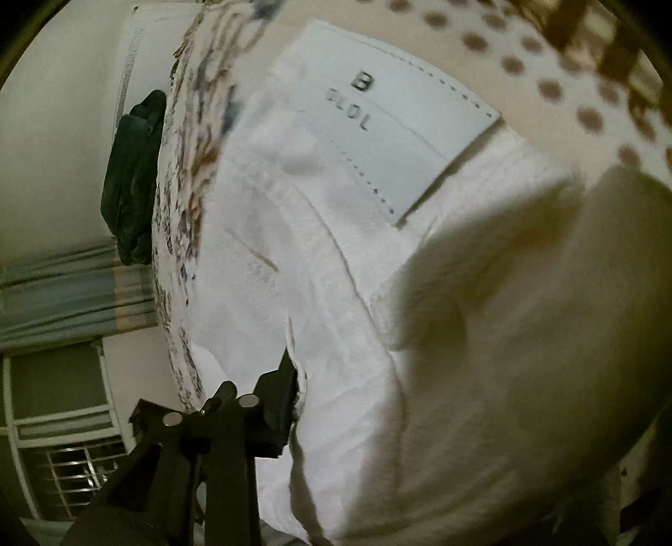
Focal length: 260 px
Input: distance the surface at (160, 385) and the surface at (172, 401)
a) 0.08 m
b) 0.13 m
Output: b
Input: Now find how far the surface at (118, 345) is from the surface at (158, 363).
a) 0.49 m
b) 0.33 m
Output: b
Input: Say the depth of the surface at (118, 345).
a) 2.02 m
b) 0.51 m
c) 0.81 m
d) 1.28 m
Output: d
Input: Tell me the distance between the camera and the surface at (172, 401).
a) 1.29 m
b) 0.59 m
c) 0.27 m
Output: a
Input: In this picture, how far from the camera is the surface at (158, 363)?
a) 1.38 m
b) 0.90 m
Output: a
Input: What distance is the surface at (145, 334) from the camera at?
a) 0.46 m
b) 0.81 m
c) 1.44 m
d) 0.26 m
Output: c
